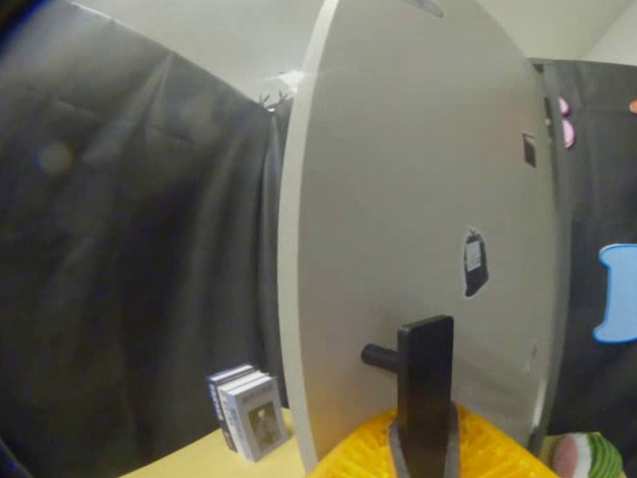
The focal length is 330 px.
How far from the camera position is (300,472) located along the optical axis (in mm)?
578

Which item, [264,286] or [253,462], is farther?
[264,286]

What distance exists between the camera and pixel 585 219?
2.037 ft

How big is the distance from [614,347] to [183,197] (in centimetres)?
127.5

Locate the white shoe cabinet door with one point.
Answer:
(403,197)

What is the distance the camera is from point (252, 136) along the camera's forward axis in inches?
44.41

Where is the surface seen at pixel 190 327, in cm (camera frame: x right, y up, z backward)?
(-39.4, -27.4, -90.2)

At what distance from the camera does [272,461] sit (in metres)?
0.622

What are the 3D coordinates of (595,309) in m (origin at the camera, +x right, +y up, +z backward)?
(0.665, -0.191, -0.587)

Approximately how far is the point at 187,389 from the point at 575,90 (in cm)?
147.7

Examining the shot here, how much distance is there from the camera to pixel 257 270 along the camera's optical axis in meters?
1.061

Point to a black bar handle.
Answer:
[426, 356]

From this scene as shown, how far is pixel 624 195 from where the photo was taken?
1.820 ft

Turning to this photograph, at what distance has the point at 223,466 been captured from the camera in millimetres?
585

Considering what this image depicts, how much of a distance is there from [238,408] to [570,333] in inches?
32.93

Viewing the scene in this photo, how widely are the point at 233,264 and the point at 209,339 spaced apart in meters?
0.266

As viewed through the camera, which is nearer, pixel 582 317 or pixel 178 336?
pixel 582 317

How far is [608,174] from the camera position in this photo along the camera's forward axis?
1.915 ft

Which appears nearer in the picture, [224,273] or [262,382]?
[262,382]
